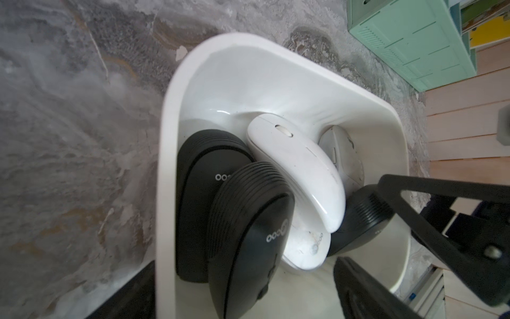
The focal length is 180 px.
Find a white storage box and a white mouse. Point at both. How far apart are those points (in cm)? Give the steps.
White storage box: pixel (239, 78), depth ≈ 11.2 cm
White mouse: pixel (279, 144), depth ≈ 13.0 cm
Offset in the image plane ≈ 4.6 cm
Depth offset = 13.0 − 11.2 = 1.8 cm
Straight-line distance = √(offset in the image plane² + depth offset²) = √(4.6² + 1.8²) = 4.9 cm
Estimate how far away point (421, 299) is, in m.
0.39
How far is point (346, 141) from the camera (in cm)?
19.7
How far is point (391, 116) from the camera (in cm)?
18.7
